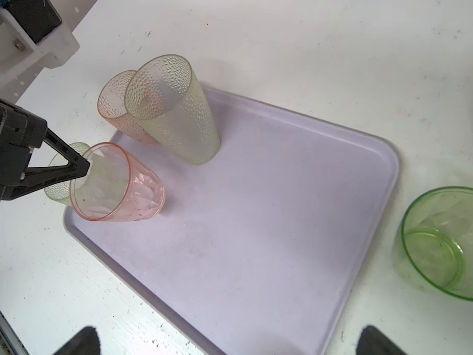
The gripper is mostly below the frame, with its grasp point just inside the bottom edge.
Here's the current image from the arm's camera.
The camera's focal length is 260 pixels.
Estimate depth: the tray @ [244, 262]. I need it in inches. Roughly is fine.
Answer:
11 in
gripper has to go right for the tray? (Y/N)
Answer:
Y
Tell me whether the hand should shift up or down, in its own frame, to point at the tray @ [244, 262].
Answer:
down
